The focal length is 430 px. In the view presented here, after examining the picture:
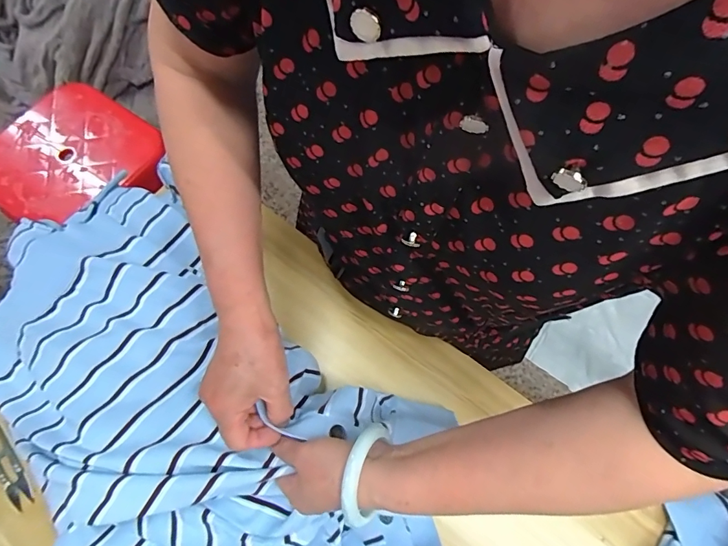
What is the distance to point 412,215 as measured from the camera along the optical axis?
23.3 centimetres

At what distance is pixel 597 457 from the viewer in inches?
9.25

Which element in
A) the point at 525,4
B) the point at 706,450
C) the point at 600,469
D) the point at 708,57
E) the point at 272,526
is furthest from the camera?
the point at 272,526

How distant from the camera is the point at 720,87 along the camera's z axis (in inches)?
4.50

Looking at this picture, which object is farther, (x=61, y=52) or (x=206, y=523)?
(x=61, y=52)

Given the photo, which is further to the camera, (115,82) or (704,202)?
(115,82)

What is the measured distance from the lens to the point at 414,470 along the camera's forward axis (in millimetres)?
289

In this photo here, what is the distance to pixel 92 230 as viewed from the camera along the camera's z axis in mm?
504

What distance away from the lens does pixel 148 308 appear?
17.76 inches

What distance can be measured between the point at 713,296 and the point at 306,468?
0.900ft

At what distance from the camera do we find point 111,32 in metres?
1.344

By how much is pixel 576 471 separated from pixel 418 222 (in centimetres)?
16.5

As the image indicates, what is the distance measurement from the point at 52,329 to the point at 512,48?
1.614ft

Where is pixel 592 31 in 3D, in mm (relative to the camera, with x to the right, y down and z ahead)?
(73, -77, 135)

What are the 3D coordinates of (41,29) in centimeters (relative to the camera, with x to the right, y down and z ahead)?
(-95.9, -72.5, 132.2)

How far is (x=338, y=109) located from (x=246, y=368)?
20.7cm

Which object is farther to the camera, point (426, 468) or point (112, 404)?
point (112, 404)

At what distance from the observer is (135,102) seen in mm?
1512

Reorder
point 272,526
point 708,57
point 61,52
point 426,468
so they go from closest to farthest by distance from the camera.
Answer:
point 708,57 → point 426,468 → point 272,526 → point 61,52

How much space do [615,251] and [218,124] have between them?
0.273m

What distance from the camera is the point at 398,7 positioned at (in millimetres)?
152

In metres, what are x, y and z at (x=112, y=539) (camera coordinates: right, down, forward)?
(-0.233, 0.248, 0.411)

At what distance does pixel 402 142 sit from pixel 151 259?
371mm
